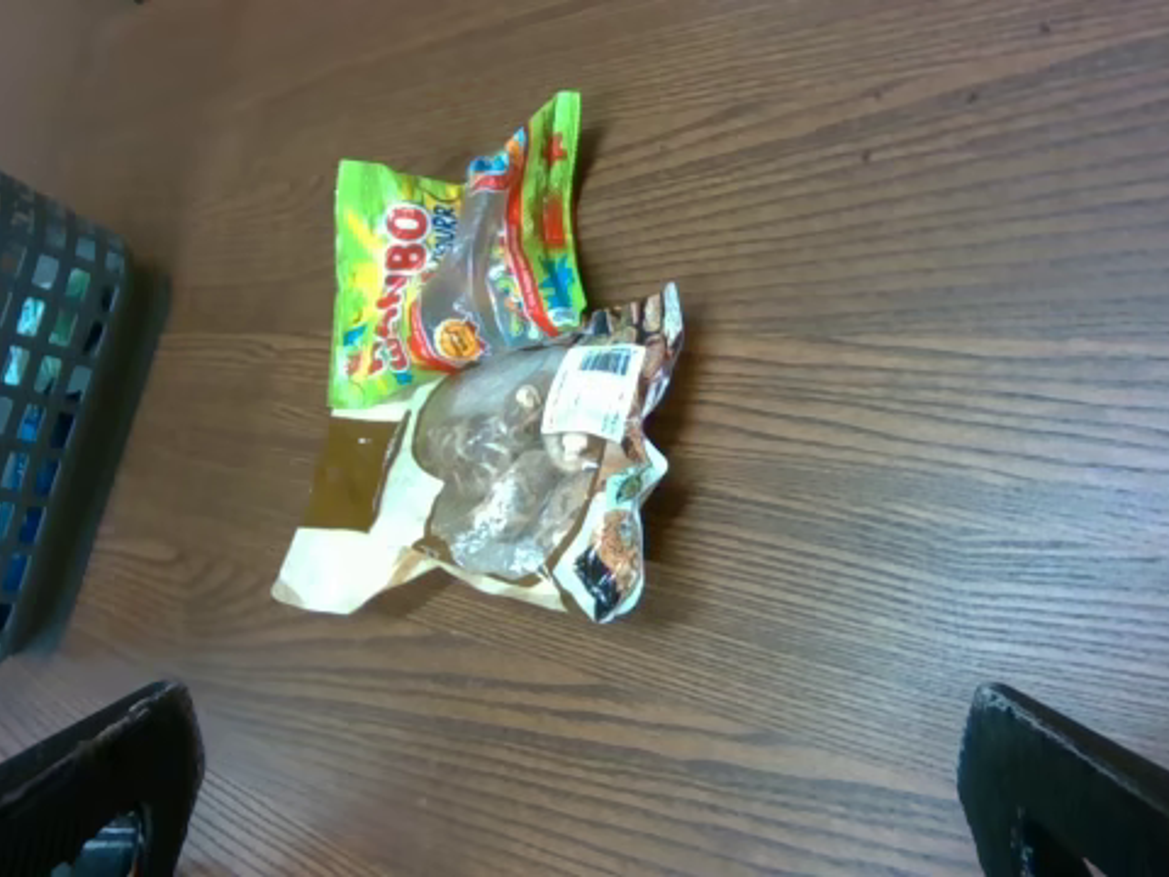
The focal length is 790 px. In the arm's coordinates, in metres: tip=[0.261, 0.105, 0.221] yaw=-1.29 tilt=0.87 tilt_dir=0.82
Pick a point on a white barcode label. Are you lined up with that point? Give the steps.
White barcode label: at (590, 400)
Where the gripper would land if lowered vertically: (910, 685)
Offset right in the image ≈ -0.115 m
Offset up in the image ≈ 0.120 m
Image right, in the arm's axes = (cos(yaw), sin(yaw)) = (cos(-1.29), sin(-1.29)) = (0.277, -0.961)
Image up, in the arm's axes = (-sin(yaw), cos(yaw)) = (0.961, 0.277)
Move = offset right * image right + offset up * image up = -0.115 * (0.277, -0.961) + 0.120 * (0.961, 0.277) = (0.083, 0.144) m
Goal = tip + move = (0.261, 0.105) + (0.083, 0.144) = (0.344, 0.249) m
Distance to move = sqrt(0.083^2 + 0.144^2) = 0.166 m
Lined up (within 0.02 m)? 0.166 >= 0.02, so no
